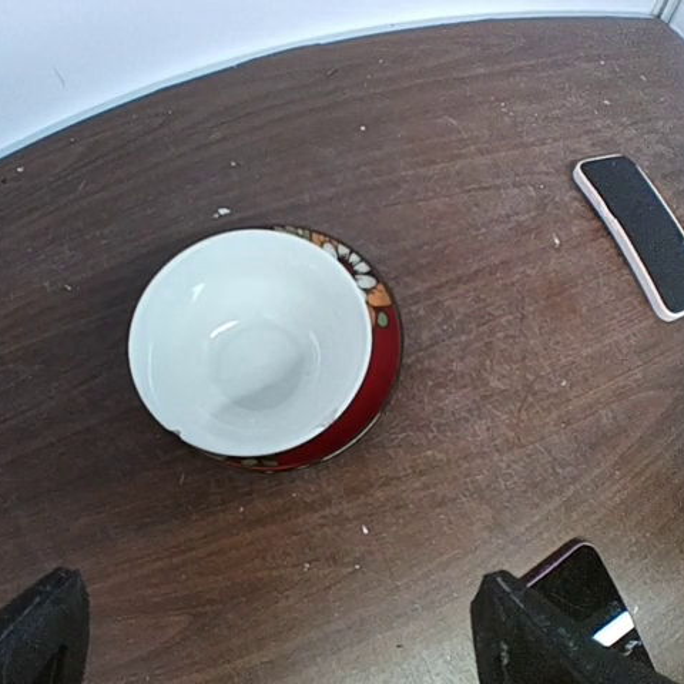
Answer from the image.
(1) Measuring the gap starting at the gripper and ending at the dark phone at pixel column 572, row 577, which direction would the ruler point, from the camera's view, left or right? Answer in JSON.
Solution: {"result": "right"}
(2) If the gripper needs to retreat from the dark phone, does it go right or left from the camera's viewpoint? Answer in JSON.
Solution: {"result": "left"}
